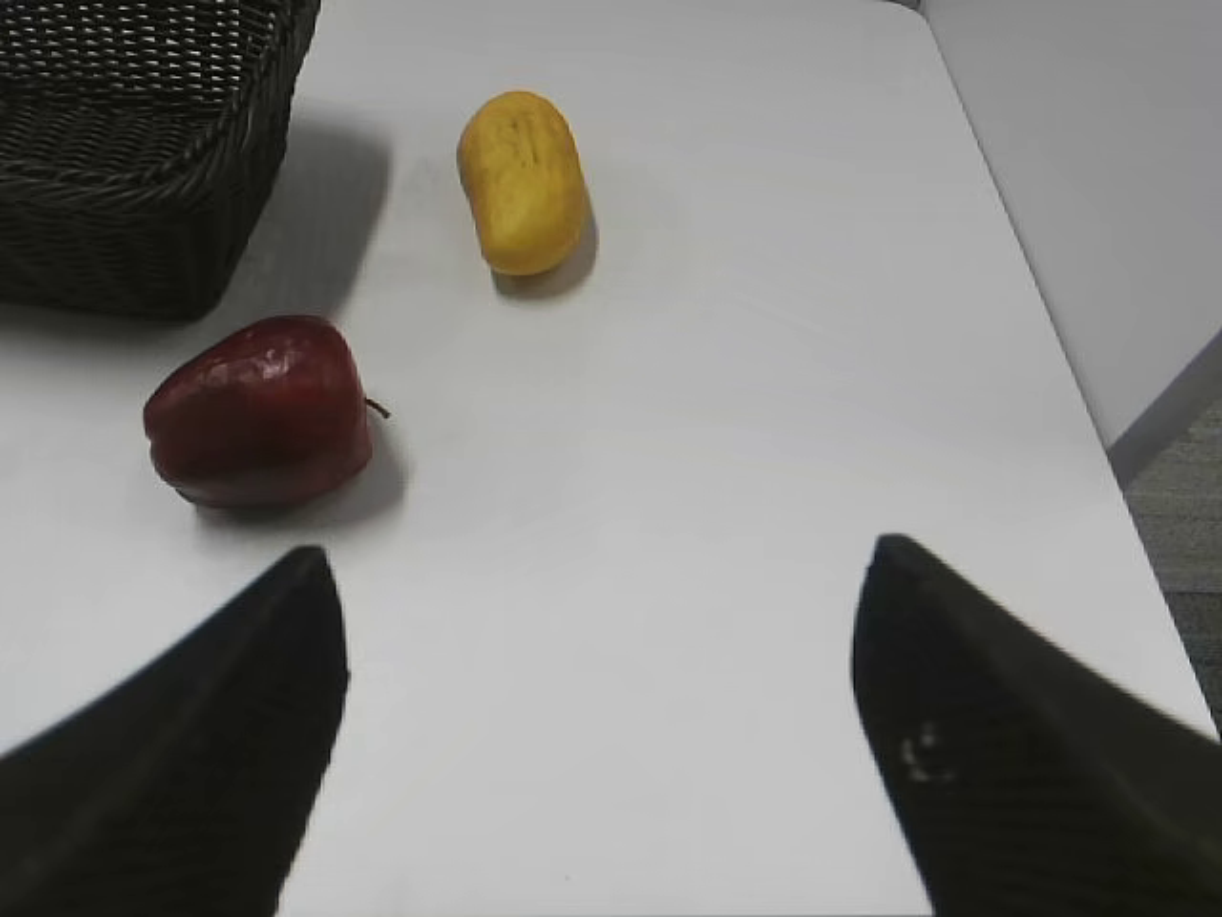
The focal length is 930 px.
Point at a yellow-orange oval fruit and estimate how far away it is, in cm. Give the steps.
Location: (520, 182)
Endpoints: (499, 96), (553, 285)
Apparent span = √((553 − 499)² + (285 − 96)²) = 197 px
Actual span ≈ 10.1 cm
Depth = focal length × actual span ÷ apparent span = 930 × 10.1 ÷ 197 = 47.7 cm
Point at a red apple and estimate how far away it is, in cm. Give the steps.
Location: (258, 409)
Endpoints: (155, 471), (358, 377)
Apparent span = √((358 − 155)² + (471 − 377)²) = 224 px
Actual span ≈ 8.0 cm
Depth = focal length × actual span ÷ apparent span = 930 × 8.0 ÷ 224 = 33.2 cm
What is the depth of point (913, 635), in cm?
10.3
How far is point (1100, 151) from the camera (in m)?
0.455
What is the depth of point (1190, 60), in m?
0.395
